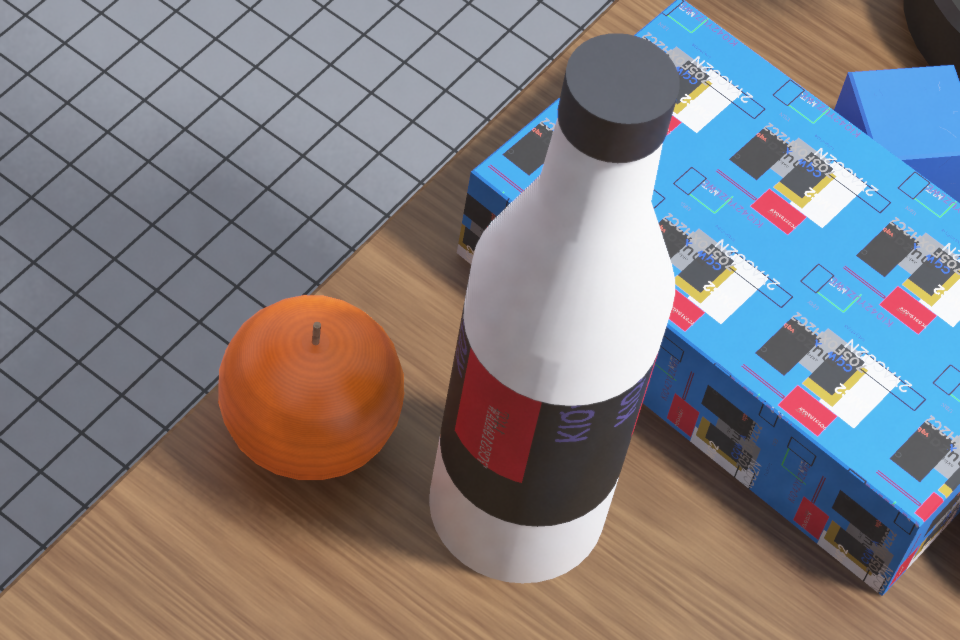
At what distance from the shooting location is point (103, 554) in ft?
2.639

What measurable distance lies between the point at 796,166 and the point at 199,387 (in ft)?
2.517

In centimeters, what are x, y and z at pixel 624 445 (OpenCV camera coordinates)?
(4.5, 3.9, 76.5)

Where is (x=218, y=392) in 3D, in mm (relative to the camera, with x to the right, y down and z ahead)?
(-86, 24, 809)

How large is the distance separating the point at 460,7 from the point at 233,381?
0.994m

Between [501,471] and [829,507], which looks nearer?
[501,471]

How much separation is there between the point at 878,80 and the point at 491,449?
0.239 m

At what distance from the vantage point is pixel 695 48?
34.74 inches

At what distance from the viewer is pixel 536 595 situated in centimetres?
81.3

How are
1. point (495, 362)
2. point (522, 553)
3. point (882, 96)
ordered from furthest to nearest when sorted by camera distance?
point (882, 96), point (522, 553), point (495, 362)

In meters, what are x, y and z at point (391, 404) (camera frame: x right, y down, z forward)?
(-0.029, 0.028, 0.800)

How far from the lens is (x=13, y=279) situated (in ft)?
5.221

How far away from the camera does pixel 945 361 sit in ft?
2.690

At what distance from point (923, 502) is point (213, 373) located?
33.10 inches

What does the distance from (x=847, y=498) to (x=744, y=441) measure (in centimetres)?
4.2

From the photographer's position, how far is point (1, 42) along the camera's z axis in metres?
1.695

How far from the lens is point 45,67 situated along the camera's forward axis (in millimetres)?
1688

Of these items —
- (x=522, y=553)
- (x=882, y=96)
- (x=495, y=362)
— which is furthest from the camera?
(x=882, y=96)

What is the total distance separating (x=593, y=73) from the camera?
2.095 ft

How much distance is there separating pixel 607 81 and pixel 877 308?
0.735 feet

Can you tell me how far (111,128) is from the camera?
1.666 metres

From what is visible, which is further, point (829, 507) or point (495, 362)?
point (829, 507)

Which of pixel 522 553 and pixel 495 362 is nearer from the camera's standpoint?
pixel 495 362
